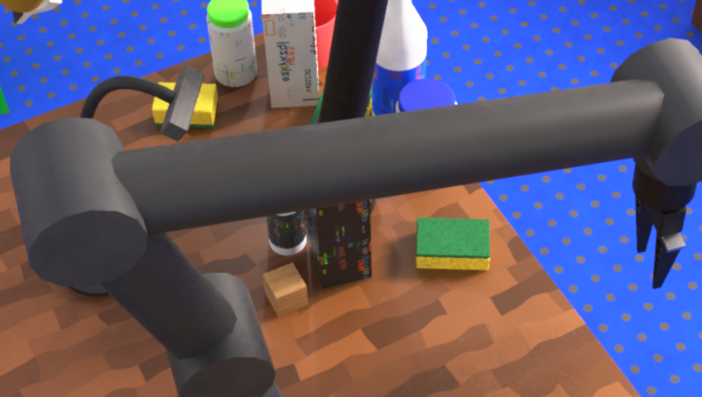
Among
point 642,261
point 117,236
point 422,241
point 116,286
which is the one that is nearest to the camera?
point 117,236

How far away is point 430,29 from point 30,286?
5.653ft

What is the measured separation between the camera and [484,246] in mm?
1764

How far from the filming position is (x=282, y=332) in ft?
5.662

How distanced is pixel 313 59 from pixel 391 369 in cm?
48.0

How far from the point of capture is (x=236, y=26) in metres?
1.911

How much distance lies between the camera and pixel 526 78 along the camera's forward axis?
3178 millimetres

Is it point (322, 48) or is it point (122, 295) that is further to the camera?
point (322, 48)

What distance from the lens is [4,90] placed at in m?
3.194

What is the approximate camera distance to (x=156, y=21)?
3334 mm

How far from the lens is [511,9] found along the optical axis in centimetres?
333.1

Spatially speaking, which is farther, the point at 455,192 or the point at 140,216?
the point at 455,192

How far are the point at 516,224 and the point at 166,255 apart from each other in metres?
1.681

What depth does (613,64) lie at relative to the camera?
10.500ft

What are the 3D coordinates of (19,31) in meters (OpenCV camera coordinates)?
(-0.829, -0.419, 3.323)

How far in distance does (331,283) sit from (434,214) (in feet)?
0.609

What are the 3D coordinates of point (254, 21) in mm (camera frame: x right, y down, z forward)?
(-241, -442, 3324)
